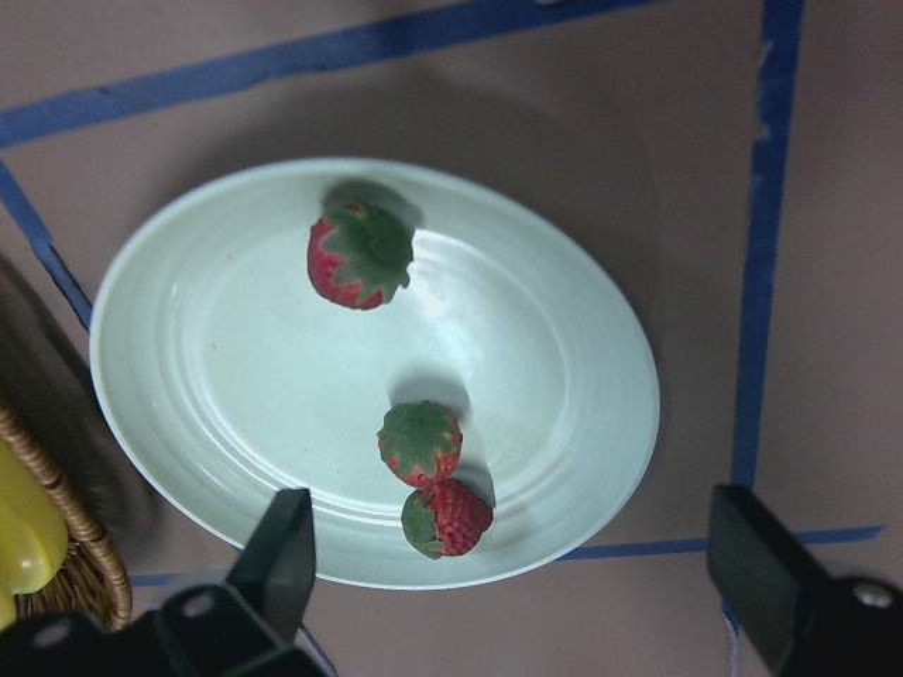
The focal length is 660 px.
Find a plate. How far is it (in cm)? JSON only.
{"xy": [243, 387], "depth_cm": 25.2}
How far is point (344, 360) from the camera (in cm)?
24.3
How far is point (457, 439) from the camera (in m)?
0.241
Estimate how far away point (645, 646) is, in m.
0.364
